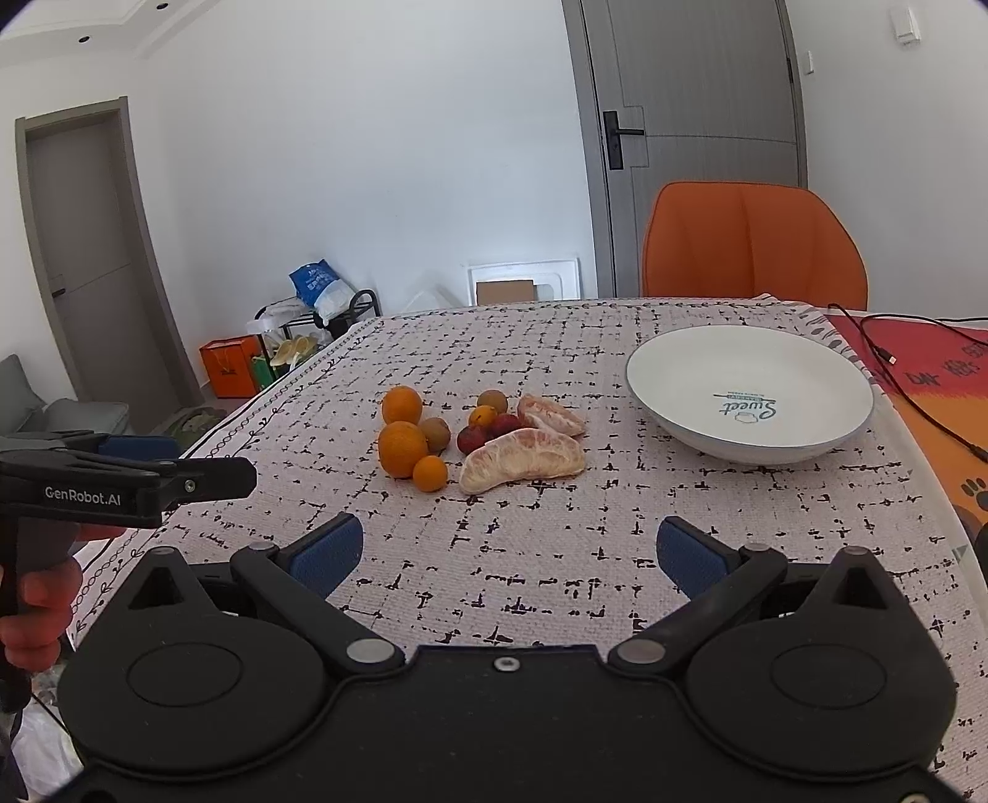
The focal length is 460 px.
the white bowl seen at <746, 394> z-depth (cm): 35.4
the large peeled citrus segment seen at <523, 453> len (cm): 8.1
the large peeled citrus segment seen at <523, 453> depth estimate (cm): 31.5
